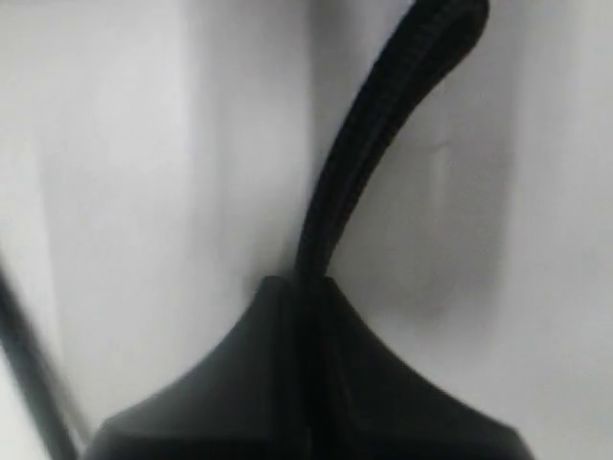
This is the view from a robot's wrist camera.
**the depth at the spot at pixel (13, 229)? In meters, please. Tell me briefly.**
Approximately 0.14 m.

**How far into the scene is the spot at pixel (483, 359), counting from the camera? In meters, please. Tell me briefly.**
About 0.13 m from the camera.

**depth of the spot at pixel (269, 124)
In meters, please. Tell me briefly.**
Around 0.13 m.

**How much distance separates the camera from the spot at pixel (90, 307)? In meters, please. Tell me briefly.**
It's roughly 0.15 m from the lens.

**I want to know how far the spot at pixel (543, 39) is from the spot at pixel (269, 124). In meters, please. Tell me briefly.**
The distance is about 0.07 m.

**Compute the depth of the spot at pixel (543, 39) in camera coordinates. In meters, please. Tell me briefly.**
Around 0.11 m.

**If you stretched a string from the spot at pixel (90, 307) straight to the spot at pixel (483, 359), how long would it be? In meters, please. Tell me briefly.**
About 0.12 m apart.

